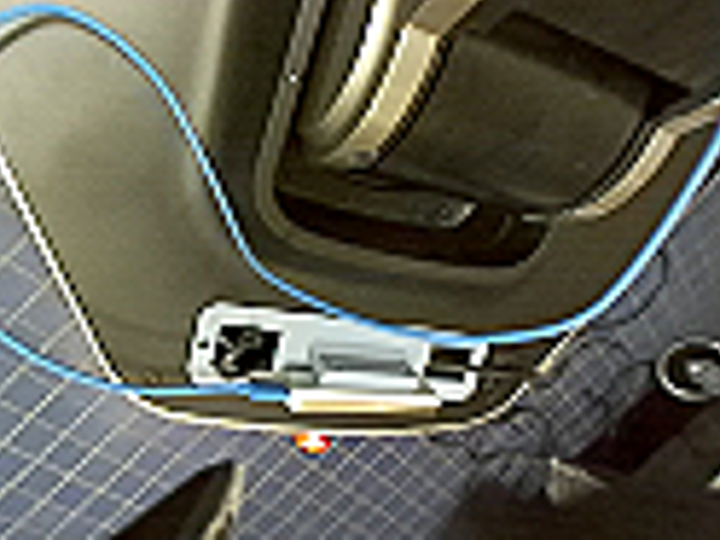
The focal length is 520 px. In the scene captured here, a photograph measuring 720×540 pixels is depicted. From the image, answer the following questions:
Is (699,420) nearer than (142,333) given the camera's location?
No

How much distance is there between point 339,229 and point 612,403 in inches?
40.50

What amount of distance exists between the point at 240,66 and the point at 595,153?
18.3 cm

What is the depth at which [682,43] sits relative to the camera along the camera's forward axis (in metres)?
0.215

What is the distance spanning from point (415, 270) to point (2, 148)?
0.761 ft

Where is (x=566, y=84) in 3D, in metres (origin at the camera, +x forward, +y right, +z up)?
(0.244, 0.092, 0.083)

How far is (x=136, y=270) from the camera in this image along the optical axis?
0.908ft

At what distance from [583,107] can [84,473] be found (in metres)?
0.744

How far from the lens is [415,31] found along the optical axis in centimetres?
20.7

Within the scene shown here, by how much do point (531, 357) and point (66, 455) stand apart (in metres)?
0.611

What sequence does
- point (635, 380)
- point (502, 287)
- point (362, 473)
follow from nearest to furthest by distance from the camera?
1. point (502, 287)
2. point (362, 473)
3. point (635, 380)

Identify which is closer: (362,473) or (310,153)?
(310,153)

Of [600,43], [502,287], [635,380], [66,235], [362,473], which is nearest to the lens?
[600,43]

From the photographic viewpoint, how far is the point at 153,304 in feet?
0.943

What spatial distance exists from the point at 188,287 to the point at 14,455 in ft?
1.775

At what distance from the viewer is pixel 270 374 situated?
32.5 cm

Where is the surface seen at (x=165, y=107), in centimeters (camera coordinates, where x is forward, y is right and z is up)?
(25.8, -9.9, 8.3)

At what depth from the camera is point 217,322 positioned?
11.95 inches

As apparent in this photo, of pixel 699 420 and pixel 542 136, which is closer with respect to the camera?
pixel 542 136

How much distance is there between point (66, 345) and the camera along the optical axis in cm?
60.7

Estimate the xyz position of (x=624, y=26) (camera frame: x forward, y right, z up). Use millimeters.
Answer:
(205, 98, 91)

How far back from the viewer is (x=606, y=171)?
279mm

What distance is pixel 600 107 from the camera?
256mm
